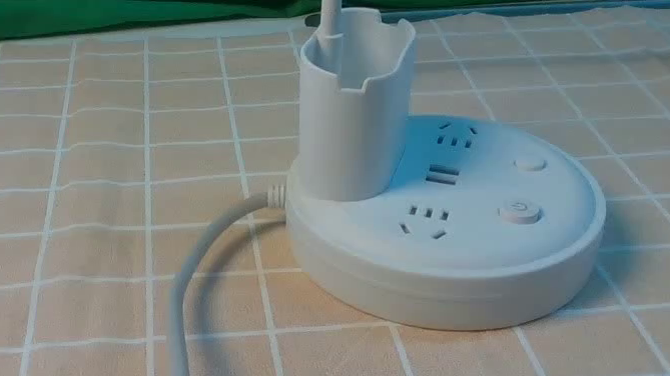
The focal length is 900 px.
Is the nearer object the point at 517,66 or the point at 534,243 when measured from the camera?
the point at 534,243

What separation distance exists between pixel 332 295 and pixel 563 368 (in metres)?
0.093

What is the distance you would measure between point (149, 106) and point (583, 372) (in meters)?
0.289

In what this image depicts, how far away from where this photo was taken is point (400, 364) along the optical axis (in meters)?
0.339

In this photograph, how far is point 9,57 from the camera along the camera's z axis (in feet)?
1.879

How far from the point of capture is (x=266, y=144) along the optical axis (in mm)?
482

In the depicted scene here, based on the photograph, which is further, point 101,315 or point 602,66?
point 602,66

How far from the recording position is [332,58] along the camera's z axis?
35.6cm

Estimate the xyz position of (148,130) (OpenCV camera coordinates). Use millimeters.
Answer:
(-102, -32, 492)

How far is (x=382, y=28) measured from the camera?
1.209ft

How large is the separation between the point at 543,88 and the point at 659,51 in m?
0.099

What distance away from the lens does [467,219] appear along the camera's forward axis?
0.363 m

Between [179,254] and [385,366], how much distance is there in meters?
0.110

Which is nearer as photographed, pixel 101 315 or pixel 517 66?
pixel 101 315

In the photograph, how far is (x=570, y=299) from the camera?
37.6 cm

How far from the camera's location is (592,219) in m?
0.372

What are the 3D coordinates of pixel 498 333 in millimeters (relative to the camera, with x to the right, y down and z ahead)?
(63, 57, 356)

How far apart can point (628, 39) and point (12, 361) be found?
1.467 ft

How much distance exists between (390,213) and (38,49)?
1.060ft

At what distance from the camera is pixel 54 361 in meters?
0.331

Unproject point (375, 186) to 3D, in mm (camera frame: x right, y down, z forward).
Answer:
(16, -1, 375)
